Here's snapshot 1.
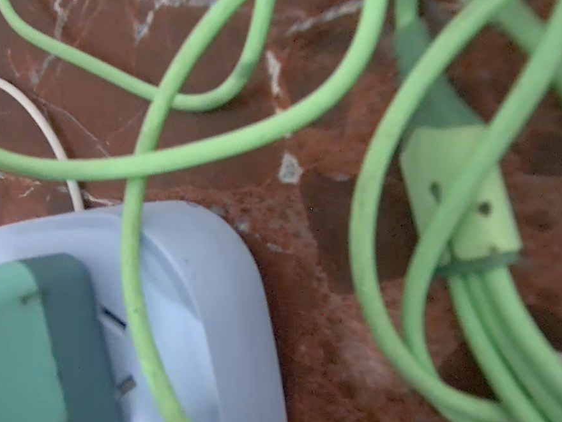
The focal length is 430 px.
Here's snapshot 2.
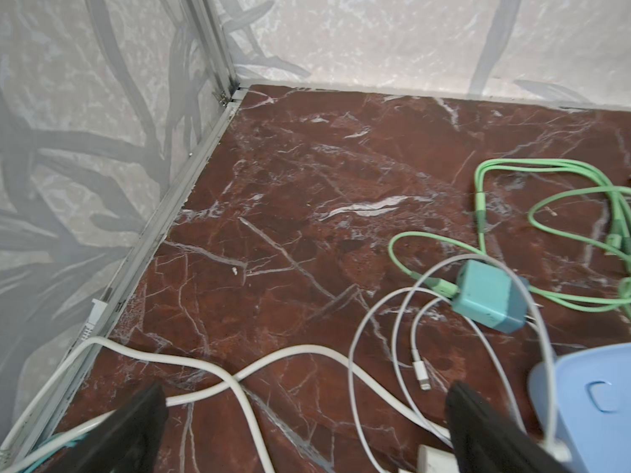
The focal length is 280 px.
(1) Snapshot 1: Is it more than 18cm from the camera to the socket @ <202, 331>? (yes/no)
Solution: no
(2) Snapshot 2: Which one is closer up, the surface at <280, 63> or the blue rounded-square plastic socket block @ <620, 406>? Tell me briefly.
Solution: Looks like the blue rounded-square plastic socket block @ <620, 406>.
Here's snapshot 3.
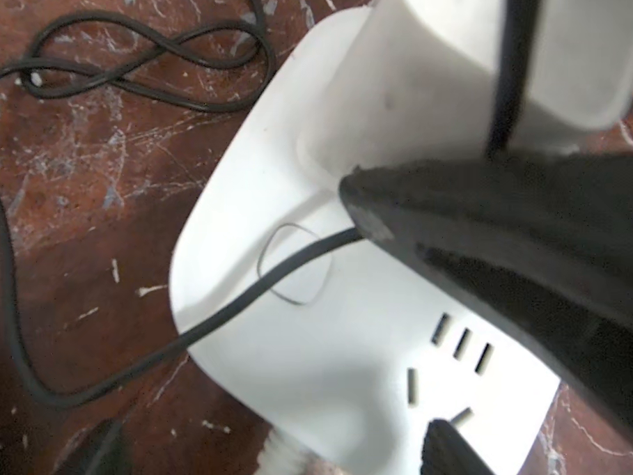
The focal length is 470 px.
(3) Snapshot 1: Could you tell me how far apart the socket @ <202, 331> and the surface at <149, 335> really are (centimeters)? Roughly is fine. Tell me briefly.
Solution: 1cm or so.
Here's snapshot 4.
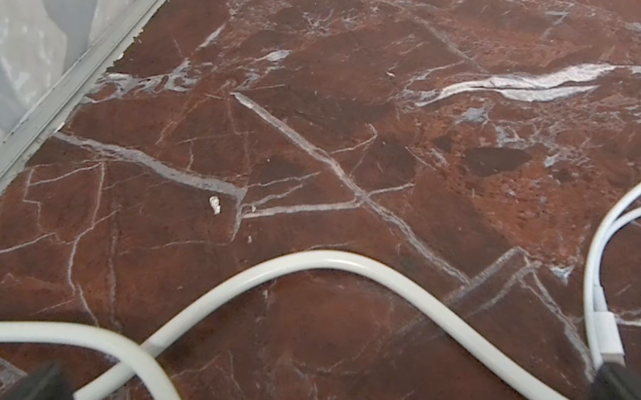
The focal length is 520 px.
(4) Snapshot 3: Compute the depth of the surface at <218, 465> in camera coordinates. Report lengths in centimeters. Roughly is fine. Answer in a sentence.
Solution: The camera is 13cm from the surface at <218, 465>.
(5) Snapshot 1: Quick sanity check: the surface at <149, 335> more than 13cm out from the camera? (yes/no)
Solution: no
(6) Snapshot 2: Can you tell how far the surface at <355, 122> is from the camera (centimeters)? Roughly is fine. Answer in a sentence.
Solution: The surface at <355, 122> sits about 38cm away.
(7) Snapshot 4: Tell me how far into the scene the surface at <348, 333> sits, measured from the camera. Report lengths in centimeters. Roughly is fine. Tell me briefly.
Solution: Close to 19cm.
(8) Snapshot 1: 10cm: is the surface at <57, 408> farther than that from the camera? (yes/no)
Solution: no
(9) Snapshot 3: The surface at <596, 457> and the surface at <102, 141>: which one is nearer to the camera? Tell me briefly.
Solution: The surface at <102, 141>, it seems.
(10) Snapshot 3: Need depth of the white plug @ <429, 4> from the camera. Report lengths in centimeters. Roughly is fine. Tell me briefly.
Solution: Looks like 5cm.
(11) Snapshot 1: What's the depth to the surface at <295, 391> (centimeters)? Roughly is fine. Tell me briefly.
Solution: Looks like 10cm.
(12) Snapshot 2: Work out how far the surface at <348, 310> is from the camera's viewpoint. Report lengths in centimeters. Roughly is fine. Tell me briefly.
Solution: Looks like 26cm.
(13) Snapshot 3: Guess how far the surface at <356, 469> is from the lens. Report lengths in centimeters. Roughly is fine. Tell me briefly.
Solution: Roughly 11cm from the viewpoint.
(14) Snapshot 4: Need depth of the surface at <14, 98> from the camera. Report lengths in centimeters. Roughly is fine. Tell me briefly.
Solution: 33cm or so.
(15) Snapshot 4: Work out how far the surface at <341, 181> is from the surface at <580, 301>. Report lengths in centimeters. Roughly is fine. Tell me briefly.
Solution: Somewhere around 10cm.
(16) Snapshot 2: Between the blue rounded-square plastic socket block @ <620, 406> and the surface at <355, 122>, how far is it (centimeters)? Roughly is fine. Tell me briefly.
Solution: Looks like 34cm.
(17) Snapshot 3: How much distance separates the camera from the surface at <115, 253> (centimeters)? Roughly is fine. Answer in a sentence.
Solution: It's 12cm away.
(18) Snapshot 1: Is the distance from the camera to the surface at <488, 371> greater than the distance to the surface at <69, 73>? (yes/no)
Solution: no
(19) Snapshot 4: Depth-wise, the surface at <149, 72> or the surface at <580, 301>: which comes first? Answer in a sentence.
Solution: It's the surface at <580, 301>.
